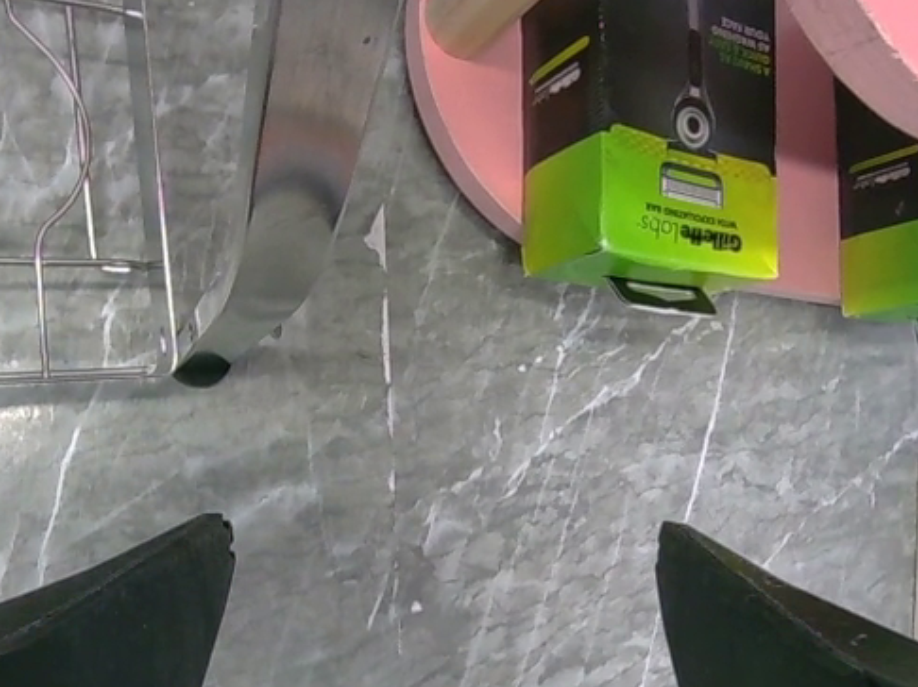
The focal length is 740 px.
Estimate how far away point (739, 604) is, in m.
0.103
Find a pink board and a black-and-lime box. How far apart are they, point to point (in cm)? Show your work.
Pink board: at (467, 99), depth ≈ 30.6 cm
Black-and-lime box: at (648, 83), depth ≈ 28.4 cm
Gap across the image ≈ 7.0 cm
Depth gap = 30.6 − 28.4 = 2.2 cm
Distance = √(gap across the image² + depth gap²) = √(7.0² + 2.2²) = 7.3 cm
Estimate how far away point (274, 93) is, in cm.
11.8
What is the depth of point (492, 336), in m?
0.345
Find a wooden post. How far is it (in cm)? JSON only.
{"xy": [467, 19], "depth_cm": 28.2}
